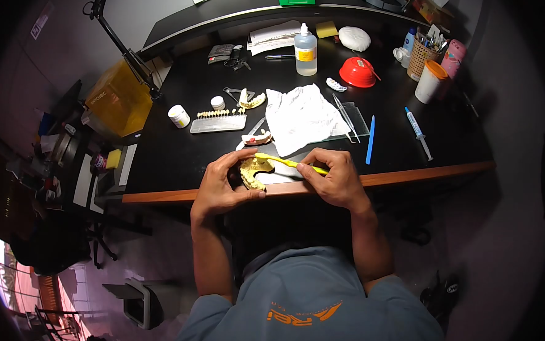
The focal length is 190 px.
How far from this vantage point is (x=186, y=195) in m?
0.387

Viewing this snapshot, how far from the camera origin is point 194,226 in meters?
0.318

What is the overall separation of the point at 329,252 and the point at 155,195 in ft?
1.501

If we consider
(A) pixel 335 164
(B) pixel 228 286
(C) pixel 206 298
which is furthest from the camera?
(B) pixel 228 286

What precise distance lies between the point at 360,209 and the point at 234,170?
9.98 inches

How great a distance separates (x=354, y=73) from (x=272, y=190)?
39.8cm

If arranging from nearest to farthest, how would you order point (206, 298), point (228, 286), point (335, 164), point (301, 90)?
1. point (335, 164)
2. point (206, 298)
3. point (228, 286)
4. point (301, 90)

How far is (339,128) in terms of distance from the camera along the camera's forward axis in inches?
15.49

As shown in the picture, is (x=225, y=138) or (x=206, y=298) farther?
(x=225, y=138)

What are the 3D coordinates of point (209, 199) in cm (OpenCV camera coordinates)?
(-10.9, 5.0, 31.2)

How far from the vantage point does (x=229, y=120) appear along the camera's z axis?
17.51 inches

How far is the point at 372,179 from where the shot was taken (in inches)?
13.57

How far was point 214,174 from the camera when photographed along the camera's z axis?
31.9cm

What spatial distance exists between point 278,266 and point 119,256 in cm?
157.6

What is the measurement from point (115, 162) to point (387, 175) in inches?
43.92

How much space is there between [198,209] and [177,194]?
4.46 inches

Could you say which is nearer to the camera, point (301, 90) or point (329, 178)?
point (329, 178)

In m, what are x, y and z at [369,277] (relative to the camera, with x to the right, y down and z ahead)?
(0.221, 0.238, 0.338)

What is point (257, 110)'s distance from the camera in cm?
45.3

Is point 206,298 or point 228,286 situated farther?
point 228,286

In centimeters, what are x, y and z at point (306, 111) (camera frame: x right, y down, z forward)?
(8.0, -13.7, 42.0)

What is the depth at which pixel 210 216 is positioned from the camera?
0.320 metres

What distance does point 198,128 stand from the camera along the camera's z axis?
44.9 cm
